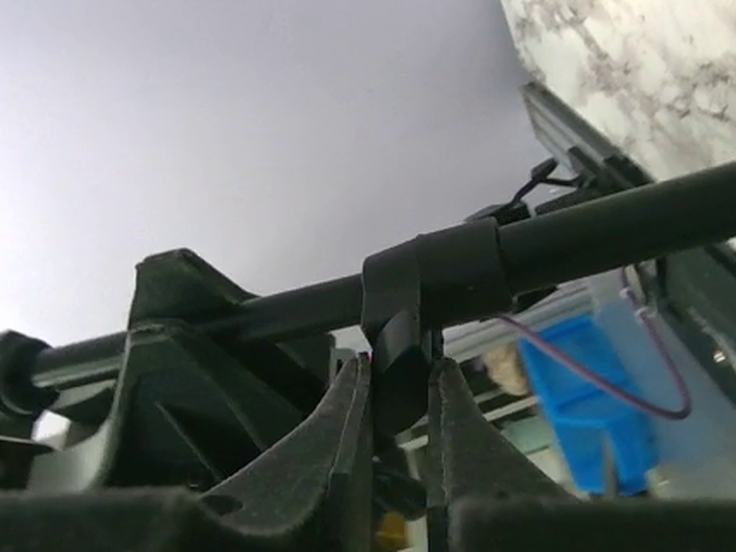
[request] ok so pixel (618, 112) and pixel (392, 222), which one is further away from the camera in this shot
[reply] pixel (392, 222)
[request] How much distance separates the camera from pixel (253, 208)?
[reply] 34.1 inches
[request] Pixel (566, 116) is less than 51 inches from camera, true? Answer yes or no.
[reply] yes
[request] How much distance separates the camera from pixel (396, 157)?
[reply] 33.1 inches
